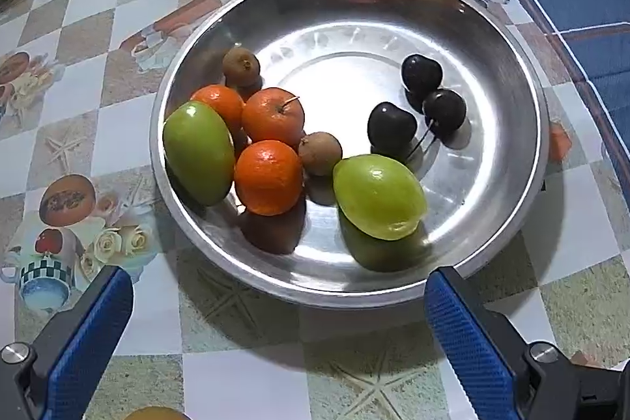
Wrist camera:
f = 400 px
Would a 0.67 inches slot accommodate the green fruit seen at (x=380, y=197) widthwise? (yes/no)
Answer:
No.
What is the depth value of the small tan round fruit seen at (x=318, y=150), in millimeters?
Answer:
212 millimeters.
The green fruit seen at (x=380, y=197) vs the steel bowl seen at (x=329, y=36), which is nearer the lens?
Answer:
The green fruit.
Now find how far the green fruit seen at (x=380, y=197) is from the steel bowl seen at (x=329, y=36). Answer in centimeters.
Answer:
14.2 centimeters.
